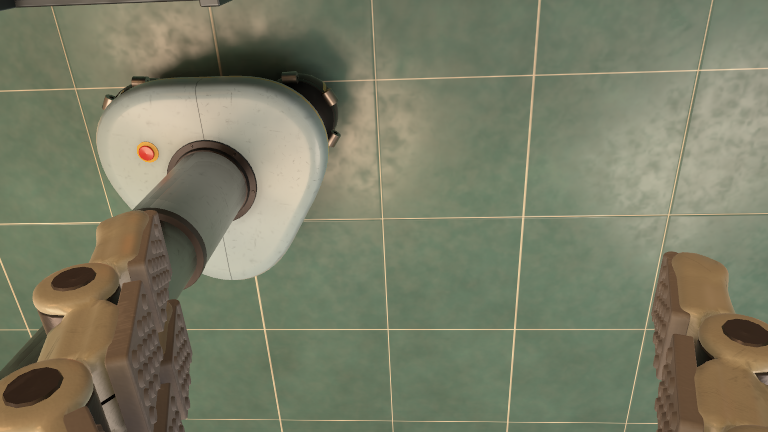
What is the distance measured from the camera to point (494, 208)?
61.08 inches

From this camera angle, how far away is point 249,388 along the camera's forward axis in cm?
189.7

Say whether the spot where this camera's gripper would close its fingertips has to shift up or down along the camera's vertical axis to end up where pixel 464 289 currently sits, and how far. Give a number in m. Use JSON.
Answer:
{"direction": "down", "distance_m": 0.196}

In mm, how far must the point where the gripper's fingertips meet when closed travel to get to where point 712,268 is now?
68

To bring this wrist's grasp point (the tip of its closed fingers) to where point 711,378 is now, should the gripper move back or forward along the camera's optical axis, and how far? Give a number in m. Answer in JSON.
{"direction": "back", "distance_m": 0.046}

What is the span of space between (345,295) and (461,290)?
0.340m

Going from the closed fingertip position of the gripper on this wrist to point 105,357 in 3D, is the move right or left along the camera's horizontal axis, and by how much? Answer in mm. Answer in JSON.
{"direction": "left", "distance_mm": 50}

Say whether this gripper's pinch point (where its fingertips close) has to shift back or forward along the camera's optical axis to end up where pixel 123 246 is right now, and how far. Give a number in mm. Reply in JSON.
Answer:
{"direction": "back", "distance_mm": 24}

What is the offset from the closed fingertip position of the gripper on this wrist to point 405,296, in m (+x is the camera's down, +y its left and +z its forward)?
(0.219, -0.056, 1.552)

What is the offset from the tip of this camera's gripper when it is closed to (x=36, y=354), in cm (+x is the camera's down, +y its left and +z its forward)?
(14.6, 41.6, 53.8)

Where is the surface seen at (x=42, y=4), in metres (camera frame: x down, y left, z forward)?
(-0.176, 0.284, 0.482)

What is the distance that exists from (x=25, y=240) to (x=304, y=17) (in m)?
1.058

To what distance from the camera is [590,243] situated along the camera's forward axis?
1.585 metres

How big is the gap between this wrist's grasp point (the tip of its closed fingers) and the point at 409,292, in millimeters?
1560

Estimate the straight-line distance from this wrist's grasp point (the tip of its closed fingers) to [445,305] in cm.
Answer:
158.9

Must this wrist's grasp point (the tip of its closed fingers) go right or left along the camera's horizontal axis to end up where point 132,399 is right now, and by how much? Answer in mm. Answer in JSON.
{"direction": "left", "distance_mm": 48}

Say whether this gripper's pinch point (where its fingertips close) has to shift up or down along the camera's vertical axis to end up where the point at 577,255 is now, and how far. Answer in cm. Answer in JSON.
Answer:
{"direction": "down", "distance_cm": 9.2}

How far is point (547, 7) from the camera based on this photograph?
1313 mm

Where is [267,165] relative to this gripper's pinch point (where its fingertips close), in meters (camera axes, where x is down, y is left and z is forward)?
(-0.126, 0.257, 1.101)

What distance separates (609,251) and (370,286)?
0.675 metres
